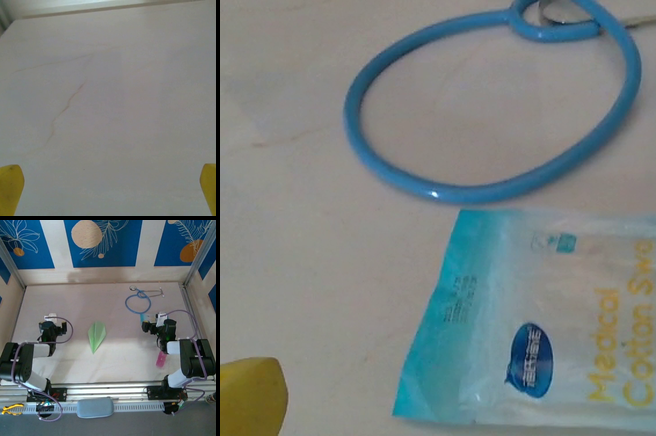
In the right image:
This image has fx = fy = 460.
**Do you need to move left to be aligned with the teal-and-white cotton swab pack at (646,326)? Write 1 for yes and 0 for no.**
0

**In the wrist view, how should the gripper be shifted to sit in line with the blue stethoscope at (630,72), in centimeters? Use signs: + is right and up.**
[6.3, 3.5]

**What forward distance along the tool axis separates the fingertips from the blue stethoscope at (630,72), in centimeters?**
17.7

